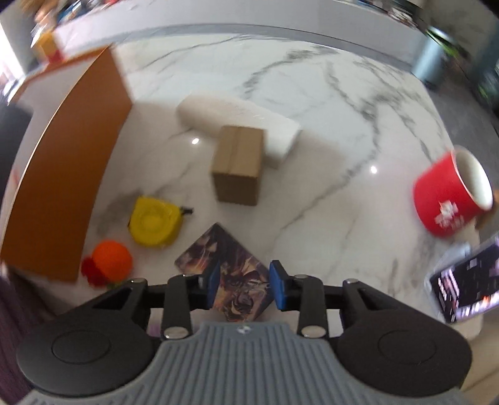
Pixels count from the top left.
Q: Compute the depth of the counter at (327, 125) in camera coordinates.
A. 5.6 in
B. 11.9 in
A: B
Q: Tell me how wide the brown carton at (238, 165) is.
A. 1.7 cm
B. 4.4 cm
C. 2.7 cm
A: B
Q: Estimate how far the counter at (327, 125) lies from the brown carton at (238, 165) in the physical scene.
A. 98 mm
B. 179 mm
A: B
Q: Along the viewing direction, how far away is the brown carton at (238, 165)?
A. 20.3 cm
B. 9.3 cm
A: A
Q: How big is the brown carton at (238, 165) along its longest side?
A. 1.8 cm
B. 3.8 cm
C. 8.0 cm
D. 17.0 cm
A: C
